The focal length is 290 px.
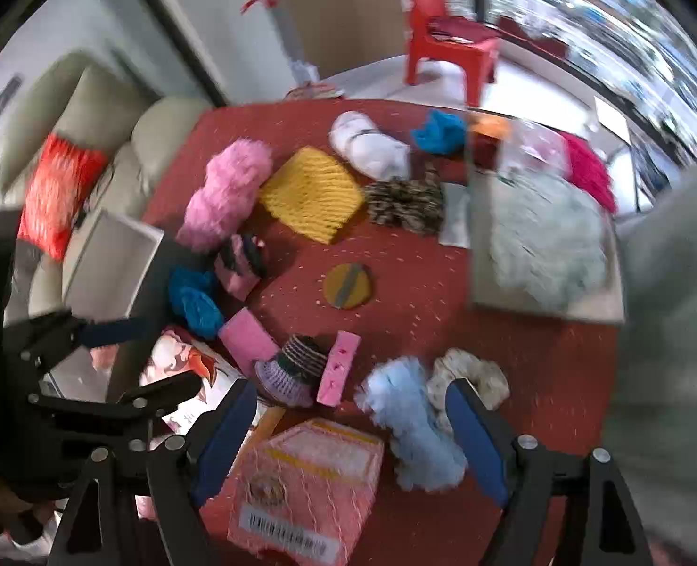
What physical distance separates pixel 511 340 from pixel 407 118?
1.069 feet

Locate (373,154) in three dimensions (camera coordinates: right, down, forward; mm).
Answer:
(28, -142, 299)

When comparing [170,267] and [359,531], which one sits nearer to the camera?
[359,531]

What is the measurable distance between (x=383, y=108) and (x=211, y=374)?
0.416m

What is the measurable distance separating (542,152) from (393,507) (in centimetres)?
39.1

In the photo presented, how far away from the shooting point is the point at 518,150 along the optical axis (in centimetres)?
23.5

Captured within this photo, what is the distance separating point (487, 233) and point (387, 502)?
0.302m

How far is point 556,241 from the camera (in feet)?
0.585

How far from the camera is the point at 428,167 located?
0.914 ft

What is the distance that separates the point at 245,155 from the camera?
30.4 cm

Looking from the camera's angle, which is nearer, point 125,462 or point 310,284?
point 125,462

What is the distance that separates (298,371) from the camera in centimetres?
23.7

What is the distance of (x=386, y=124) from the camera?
1.209 ft

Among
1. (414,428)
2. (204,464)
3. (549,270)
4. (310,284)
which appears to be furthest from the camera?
(310,284)

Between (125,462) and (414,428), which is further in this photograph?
(414,428)

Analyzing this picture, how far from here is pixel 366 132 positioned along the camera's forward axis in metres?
0.308

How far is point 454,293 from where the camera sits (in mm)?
282

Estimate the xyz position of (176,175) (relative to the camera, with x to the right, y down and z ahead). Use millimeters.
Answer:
(-298, -193, 418)

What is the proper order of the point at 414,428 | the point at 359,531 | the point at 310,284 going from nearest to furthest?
the point at 359,531
the point at 414,428
the point at 310,284

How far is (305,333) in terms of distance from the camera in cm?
29.4

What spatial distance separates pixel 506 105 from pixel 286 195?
4.149 ft

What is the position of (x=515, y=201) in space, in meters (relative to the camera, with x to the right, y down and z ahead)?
(0.141, -0.072, 0.212)

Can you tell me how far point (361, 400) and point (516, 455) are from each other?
197 mm
